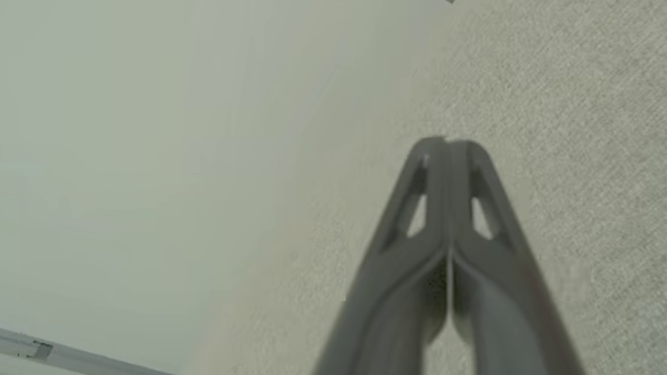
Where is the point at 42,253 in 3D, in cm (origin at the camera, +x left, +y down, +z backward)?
(46.2, 10.1, -110.6)

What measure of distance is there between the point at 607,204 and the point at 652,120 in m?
0.034

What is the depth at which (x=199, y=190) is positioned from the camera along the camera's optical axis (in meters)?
0.998

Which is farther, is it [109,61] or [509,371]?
[109,61]

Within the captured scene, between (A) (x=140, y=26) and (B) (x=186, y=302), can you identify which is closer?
(A) (x=140, y=26)

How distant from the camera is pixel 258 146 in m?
0.933

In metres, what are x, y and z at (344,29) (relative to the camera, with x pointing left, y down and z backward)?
(-0.014, -0.200, -0.796)

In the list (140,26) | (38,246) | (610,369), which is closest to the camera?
(610,369)

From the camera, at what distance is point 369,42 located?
0.807 m

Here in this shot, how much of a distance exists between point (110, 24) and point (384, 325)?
822mm

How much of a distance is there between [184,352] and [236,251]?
30.7 centimetres

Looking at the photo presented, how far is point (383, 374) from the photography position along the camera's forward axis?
68 millimetres

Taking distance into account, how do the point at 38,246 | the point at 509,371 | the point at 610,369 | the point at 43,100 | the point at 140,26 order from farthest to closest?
the point at 38,246 → the point at 43,100 → the point at 140,26 → the point at 610,369 → the point at 509,371

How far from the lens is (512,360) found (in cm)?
6.7

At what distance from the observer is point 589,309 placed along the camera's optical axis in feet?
0.695

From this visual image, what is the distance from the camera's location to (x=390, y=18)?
781 mm

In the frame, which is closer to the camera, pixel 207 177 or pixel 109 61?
pixel 109 61

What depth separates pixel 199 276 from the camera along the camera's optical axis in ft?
3.717

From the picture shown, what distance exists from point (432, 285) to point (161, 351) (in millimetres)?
1279

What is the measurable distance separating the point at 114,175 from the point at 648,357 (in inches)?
35.45

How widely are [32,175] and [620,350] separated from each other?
0.958 m

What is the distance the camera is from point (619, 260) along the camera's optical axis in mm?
206

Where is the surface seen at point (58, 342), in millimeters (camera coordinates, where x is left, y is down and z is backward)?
(496, 278, -1272)
